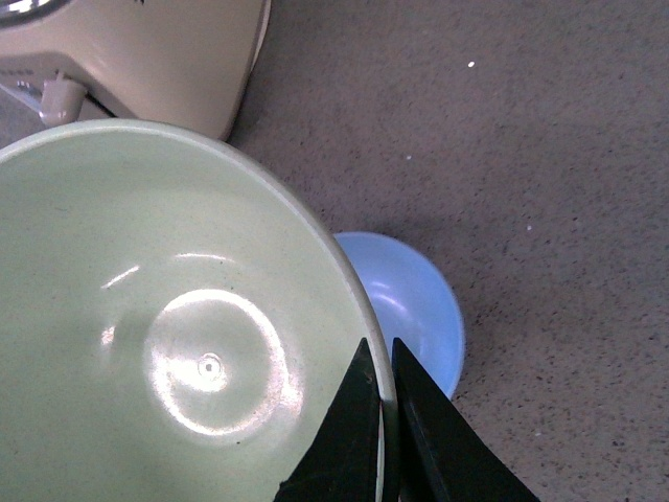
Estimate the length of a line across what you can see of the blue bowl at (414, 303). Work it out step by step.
Real size ≈ 9.7 cm
Edge pixels: (380, 235), (453, 392)
Size in pixels = √((453 − 380)² + (392 − 235)²) = 173 px
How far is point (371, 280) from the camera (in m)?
0.277
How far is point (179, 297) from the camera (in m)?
0.146
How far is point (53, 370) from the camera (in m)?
0.141
